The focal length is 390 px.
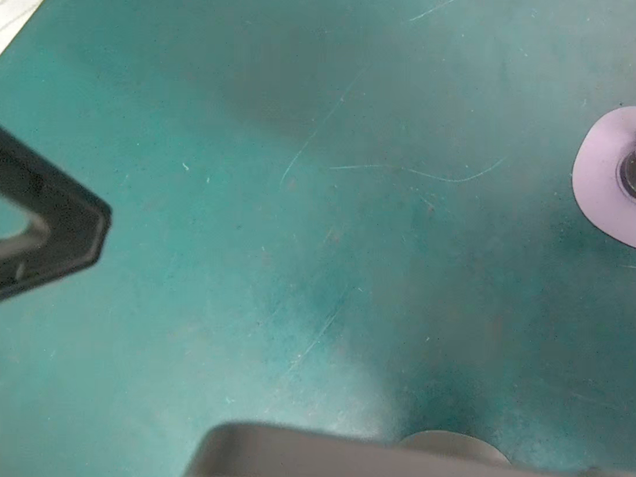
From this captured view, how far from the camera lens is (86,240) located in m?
0.10

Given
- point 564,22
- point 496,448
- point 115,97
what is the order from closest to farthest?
point 496,448 < point 564,22 < point 115,97

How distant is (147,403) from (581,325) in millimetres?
253

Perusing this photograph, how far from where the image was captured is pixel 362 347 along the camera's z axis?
220 millimetres

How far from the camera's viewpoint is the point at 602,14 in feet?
0.80

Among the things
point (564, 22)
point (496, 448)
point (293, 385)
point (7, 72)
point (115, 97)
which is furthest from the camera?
point (7, 72)

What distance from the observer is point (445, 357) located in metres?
0.21

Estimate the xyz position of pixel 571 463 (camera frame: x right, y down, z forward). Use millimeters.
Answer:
(133, 111, 176)

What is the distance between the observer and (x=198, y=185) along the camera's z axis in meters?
0.28

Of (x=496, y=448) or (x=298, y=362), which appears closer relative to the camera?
(x=496, y=448)

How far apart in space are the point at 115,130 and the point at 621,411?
0.35 m

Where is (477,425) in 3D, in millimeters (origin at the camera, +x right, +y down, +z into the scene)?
(87, 94, 192)

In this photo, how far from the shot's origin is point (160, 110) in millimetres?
301

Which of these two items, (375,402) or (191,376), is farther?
(191,376)

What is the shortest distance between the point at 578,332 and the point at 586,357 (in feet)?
0.04

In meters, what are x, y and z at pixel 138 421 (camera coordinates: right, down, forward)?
(-0.100, 0.099, 0.239)

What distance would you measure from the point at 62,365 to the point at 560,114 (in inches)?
13.31

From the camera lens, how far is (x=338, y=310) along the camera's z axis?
0.754 ft

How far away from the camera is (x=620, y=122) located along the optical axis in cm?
22.1

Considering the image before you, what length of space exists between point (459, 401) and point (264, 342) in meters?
0.12

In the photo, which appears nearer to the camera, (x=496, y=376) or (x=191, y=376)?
(x=496, y=376)

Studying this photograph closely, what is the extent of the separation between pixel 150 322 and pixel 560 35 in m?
0.31

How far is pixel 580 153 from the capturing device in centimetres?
22.1
